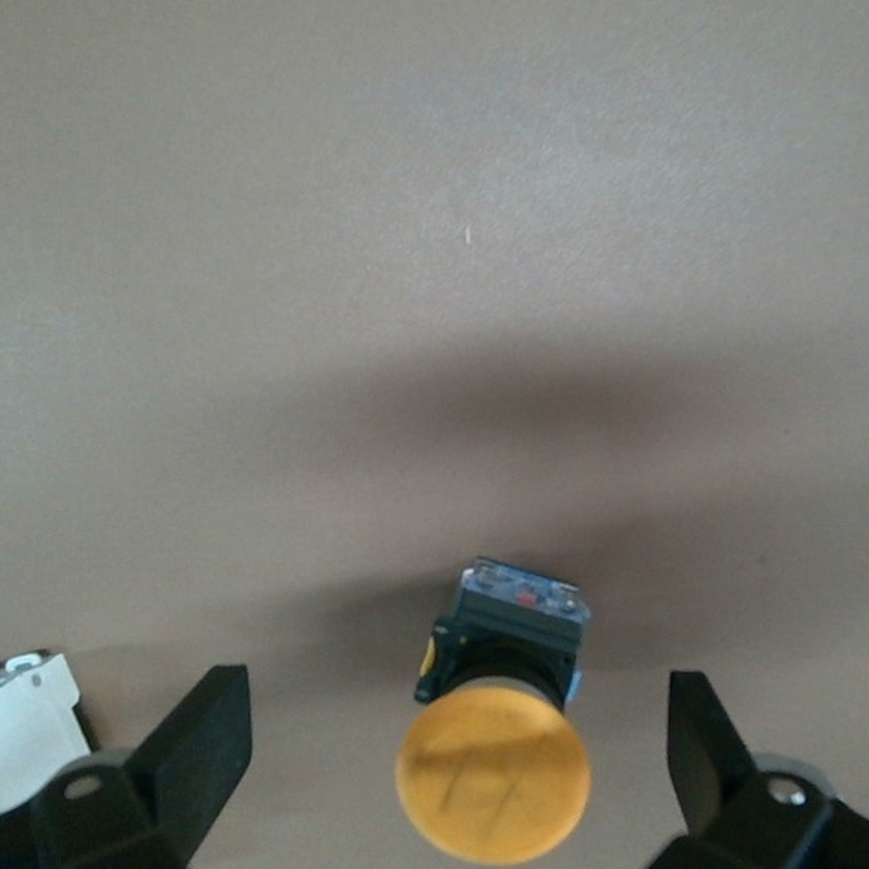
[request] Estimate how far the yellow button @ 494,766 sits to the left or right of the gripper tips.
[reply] 0.7 cm to the right
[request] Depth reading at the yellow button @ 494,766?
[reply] ~13.9 cm
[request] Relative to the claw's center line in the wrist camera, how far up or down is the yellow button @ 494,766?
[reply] 0.4 cm down
